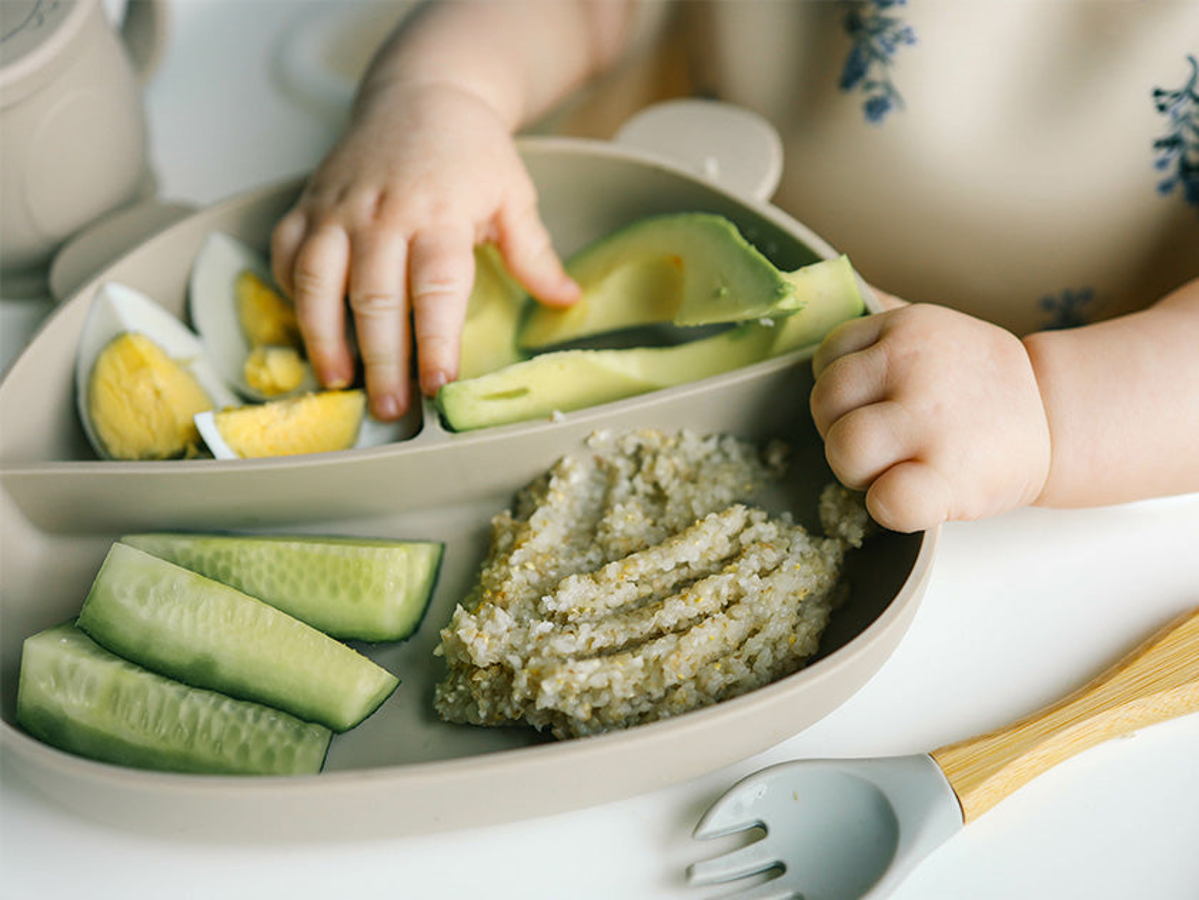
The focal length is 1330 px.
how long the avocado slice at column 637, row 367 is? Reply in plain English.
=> Lengthwise, the avocado slice at column 637, row 367 comes in at around 3.6 inches.
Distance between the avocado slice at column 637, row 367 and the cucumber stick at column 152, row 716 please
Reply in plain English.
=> The straight-line distance between the avocado slice at column 637, row 367 and the cucumber stick at column 152, row 716 is 4.7 inches.
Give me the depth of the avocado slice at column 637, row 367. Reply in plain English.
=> The estimated depth of the avocado slice at column 637, row 367 from the camera is 11.2 inches.
